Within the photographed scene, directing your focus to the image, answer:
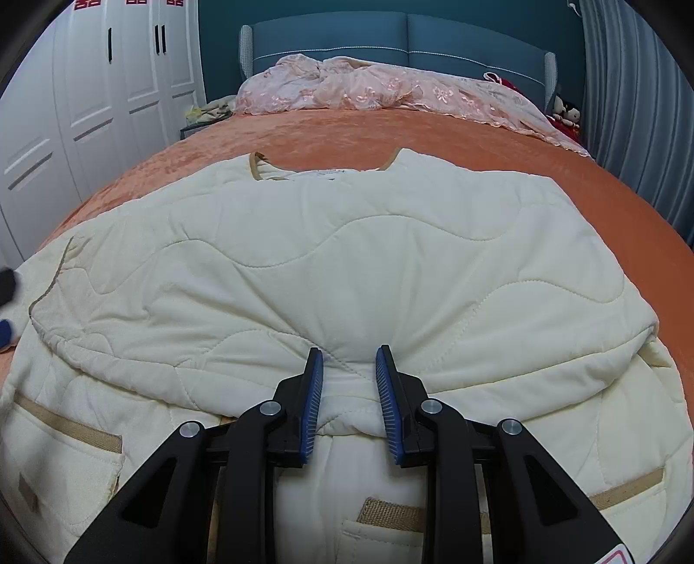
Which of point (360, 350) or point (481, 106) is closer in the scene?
point (360, 350)

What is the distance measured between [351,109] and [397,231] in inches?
37.20

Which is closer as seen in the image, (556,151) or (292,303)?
(292,303)

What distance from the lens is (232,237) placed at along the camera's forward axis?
0.146 metres

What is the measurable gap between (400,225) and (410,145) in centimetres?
35.7

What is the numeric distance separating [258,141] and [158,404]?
1.780ft

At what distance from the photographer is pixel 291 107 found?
0.893 meters

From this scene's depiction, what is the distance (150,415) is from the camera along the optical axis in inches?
3.75

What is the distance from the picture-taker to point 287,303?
0.415 ft

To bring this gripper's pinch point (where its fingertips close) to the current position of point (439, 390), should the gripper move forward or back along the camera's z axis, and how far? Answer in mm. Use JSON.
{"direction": "back", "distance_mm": 29}

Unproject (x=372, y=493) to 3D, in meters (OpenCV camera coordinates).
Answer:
(0.009, 0.068, 0.072)

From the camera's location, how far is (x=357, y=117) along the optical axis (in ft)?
2.200

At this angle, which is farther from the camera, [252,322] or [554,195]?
[554,195]

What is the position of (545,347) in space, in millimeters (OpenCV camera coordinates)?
(89, 25, 96)

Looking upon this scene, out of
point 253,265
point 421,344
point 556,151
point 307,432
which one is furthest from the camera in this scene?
point 556,151

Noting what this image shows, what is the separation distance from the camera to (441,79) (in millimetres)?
846

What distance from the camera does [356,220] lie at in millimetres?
152

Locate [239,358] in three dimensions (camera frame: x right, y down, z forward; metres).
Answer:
(-0.048, 0.030, 0.112)

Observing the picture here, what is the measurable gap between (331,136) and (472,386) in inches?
20.06

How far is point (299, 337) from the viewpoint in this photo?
122 millimetres

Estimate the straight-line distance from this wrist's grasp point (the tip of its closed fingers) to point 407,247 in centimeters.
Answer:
6.8

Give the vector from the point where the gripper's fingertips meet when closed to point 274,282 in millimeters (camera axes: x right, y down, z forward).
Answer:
(-37, -41, 1)

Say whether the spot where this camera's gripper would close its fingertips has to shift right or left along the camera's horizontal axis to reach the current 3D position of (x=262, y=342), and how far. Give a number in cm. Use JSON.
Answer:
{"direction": "left", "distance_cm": 4.0}

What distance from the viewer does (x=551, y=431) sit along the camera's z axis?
0.248 feet

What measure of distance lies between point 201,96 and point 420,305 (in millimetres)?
2081

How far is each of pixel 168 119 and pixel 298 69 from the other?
34.89 inches

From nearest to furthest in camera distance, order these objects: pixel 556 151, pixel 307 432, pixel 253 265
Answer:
1. pixel 307 432
2. pixel 253 265
3. pixel 556 151
